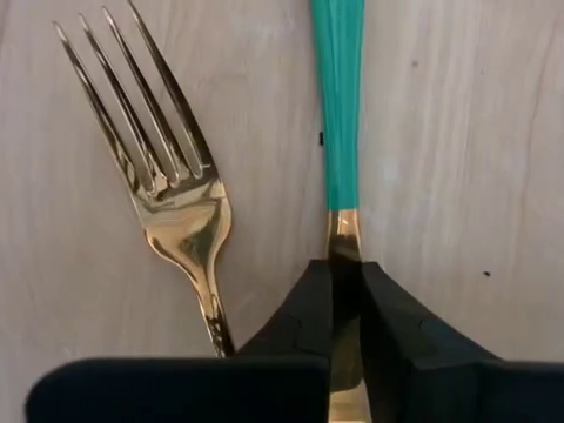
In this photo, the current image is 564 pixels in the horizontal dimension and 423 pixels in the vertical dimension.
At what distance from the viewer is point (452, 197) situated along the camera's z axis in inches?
3.93

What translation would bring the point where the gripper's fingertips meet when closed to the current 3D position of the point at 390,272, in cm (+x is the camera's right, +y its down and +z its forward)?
(1.2, -0.3, -0.7)

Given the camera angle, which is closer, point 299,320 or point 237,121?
point 299,320

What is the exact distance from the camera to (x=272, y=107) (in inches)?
4.10

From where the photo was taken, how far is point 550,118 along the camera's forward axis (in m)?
0.10

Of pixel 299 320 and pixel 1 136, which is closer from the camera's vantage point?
pixel 299 320

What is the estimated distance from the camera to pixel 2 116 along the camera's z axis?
0.11 m

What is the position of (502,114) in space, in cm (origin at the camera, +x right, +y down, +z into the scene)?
(5.9, -2.6, 9.9)

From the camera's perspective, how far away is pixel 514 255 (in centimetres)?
9.9

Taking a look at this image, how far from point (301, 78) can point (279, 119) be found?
0.50 inches

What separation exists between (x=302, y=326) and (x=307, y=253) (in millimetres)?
37

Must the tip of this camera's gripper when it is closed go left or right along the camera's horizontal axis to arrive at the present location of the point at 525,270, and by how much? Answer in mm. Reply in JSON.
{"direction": "right", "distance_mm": 49}

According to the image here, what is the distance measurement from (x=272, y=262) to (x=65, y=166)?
0.06 meters

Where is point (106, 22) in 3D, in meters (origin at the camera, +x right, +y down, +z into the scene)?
(-0.048, -0.051, 0.106)

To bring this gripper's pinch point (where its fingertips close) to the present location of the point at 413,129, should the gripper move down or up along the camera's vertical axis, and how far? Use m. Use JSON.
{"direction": "up", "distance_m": 0.041}

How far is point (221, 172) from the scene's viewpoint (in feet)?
0.34

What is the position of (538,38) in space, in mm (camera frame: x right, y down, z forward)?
(69, -47, 98)

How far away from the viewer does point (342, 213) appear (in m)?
0.10

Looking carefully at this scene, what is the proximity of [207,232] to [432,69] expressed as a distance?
0.07 m

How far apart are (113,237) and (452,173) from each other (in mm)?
94

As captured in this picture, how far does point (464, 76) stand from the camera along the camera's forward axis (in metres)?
0.10

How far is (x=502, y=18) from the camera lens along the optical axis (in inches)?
3.90

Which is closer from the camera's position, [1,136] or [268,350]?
[268,350]

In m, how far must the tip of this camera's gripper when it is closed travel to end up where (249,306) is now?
0.03

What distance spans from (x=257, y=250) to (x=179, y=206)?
24mm
